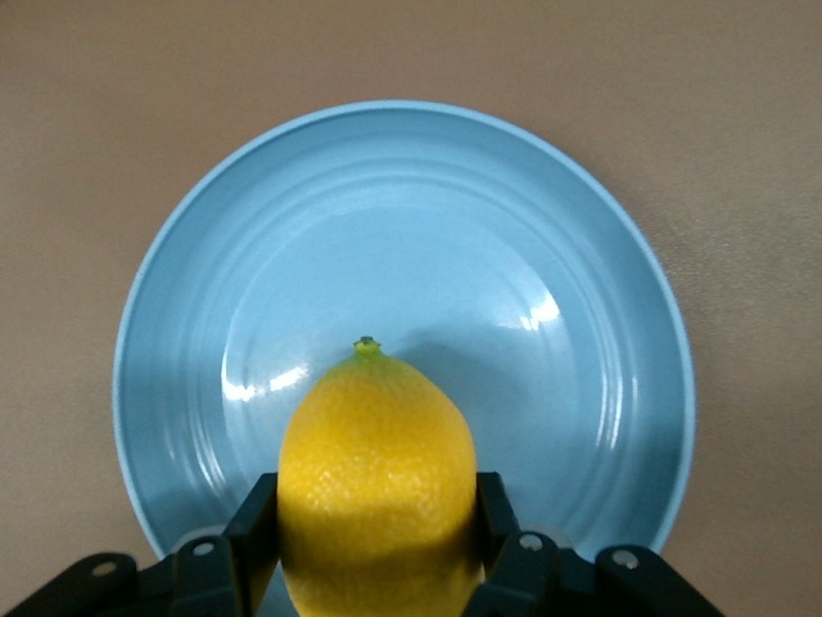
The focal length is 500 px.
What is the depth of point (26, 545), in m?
0.22
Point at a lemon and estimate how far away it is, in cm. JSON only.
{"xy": [378, 478], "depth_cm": 12.3}
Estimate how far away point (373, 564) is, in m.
0.12
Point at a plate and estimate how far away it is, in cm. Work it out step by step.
Pixel: (427, 228)
Edges: (121, 326), (685, 331)
Apparent size = √((685 - 121)² + (331 - 326)²) = 564 px
True size ≈ 19.2 cm
Distance = focal length · true size / apparent size = 500 · 19.2 / 564 = 17.0 cm
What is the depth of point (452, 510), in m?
0.13
